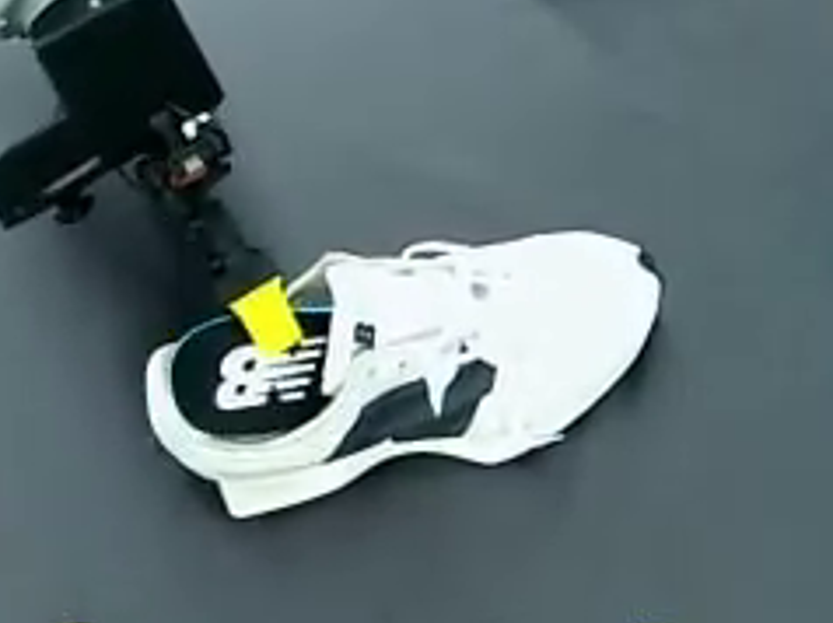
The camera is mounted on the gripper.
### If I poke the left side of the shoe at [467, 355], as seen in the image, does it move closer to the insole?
no

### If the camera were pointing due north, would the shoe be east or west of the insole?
east

